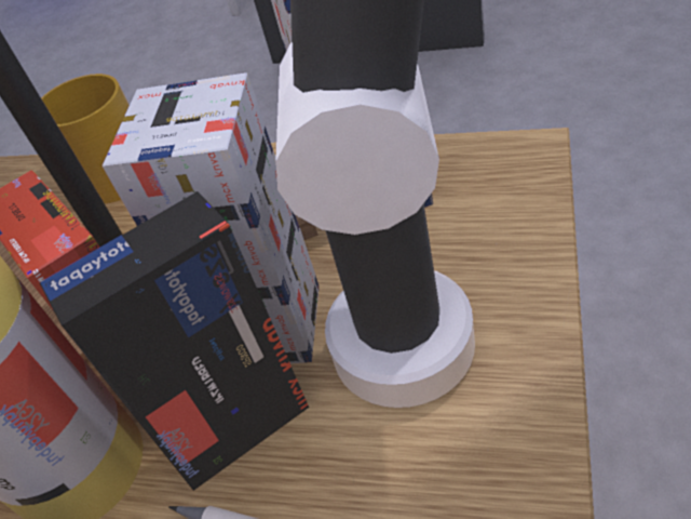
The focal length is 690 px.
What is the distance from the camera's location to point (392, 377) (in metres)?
0.421

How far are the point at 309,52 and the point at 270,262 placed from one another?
0.150 m

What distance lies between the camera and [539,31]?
2.132 m

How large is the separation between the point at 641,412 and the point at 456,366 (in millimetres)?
942

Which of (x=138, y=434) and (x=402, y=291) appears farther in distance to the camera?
(x=138, y=434)

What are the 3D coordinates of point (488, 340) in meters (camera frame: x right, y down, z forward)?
(0.097, 0.055, 0.467)

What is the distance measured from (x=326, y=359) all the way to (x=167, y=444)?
130 mm

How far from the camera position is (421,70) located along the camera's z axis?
2112mm

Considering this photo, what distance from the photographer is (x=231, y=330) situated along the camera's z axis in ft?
1.231

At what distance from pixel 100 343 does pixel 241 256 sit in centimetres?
7.9

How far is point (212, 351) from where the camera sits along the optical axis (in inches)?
14.77

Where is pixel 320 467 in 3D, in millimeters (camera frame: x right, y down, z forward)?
(-16, 129, 426)

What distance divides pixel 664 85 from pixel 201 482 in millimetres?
1792

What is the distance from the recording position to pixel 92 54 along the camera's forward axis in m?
2.631

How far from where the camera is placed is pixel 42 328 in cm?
36.6

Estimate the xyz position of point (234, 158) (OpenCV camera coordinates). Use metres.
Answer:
(-0.058, -0.052, 0.358)

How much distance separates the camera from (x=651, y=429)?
3.944ft

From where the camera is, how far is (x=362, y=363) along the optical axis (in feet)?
1.413

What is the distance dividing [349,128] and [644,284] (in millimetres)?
1279
